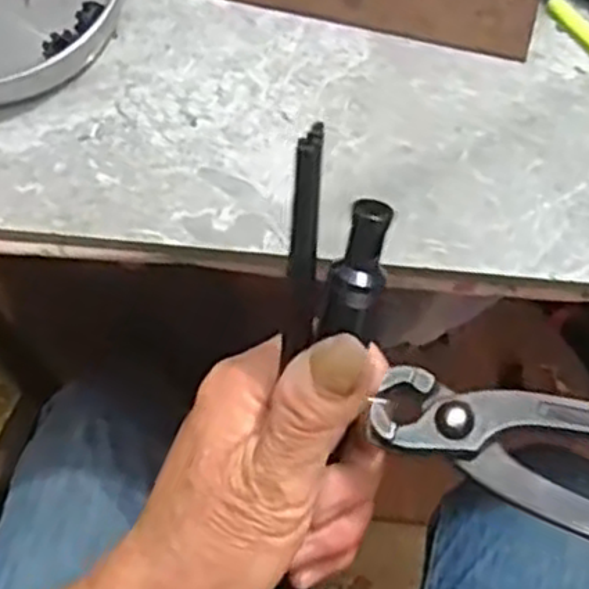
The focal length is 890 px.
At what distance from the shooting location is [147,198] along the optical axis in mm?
414

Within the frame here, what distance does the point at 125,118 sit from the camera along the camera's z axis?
43.3 centimetres

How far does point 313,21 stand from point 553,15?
126 millimetres

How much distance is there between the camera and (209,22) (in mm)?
457

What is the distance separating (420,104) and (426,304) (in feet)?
1.875

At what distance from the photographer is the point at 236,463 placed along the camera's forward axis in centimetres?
28.3

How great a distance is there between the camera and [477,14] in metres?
0.430

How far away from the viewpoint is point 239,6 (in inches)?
18.11

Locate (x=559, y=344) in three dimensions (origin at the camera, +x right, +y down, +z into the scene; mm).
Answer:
(369, 68, 1244)

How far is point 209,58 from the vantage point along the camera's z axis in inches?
17.57

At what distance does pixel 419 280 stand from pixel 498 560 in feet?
0.742

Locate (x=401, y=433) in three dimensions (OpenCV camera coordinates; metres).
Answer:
(0.033, 0.042, 0.281)

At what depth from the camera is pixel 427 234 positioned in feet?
1.325

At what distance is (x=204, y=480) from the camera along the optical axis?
28.3cm

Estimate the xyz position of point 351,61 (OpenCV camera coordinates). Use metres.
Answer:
(0.029, -0.119, 0.444)

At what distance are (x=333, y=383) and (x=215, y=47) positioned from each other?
247 millimetres

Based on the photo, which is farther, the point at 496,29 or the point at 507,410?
the point at 496,29

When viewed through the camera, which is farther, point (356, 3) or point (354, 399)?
point (356, 3)

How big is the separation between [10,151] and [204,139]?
0.095 metres

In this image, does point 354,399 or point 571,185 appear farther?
point 571,185

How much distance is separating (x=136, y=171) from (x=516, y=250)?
0.182 meters
